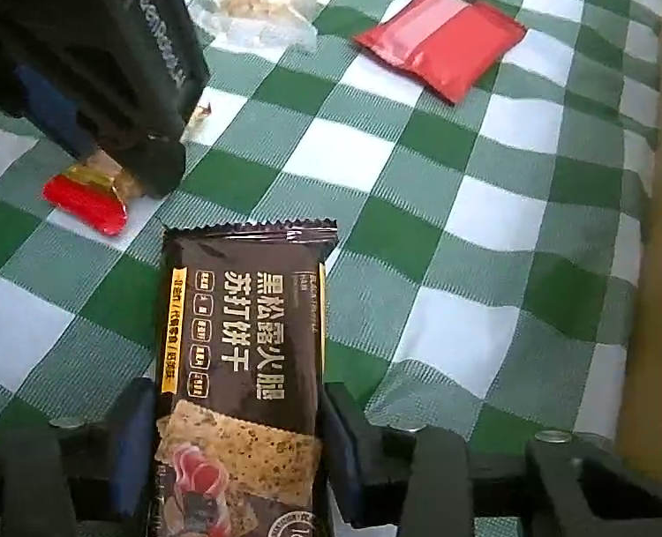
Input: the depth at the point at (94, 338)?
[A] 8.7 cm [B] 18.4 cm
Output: B
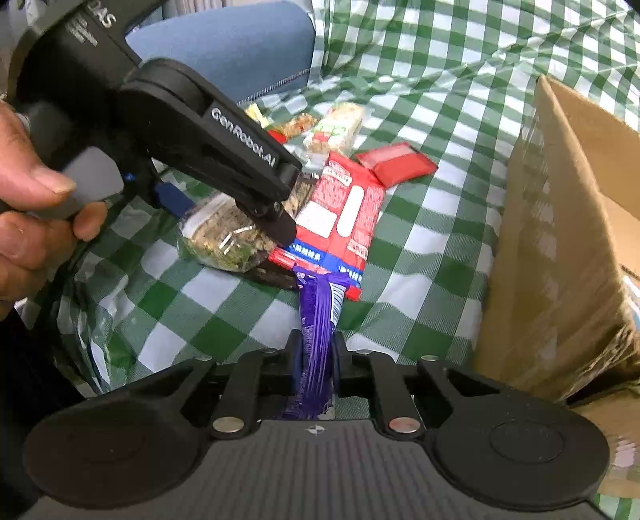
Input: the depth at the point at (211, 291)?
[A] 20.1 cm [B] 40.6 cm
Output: A
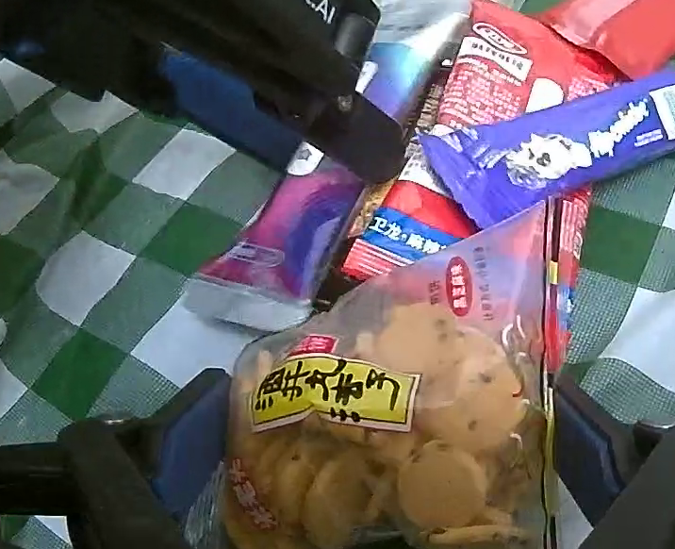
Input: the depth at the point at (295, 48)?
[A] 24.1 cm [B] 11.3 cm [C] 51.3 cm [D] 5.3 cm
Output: B
